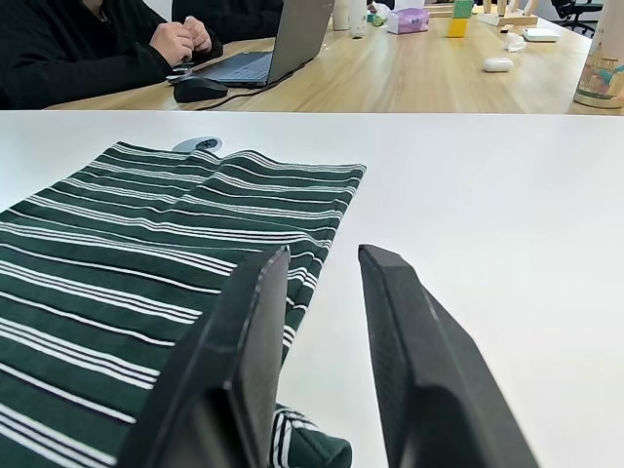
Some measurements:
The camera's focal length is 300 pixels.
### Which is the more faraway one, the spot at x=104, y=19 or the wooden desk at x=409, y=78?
When the spot at x=104, y=19 and the wooden desk at x=409, y=78 are compared by camera distance, the farther is the spot at x=104, y=19.

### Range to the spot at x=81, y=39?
Measured from the camera, the spot at x=81, y=39 is 76.6 cm away.

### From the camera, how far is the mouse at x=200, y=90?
The camera is separated from the mouse at x=200, y=90 by 54.7 cm.

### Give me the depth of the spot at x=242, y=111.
In this image, the depth of the spot at x=242, y=111 is roughly 48.0 cm.

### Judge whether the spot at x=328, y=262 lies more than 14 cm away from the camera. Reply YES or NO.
YES

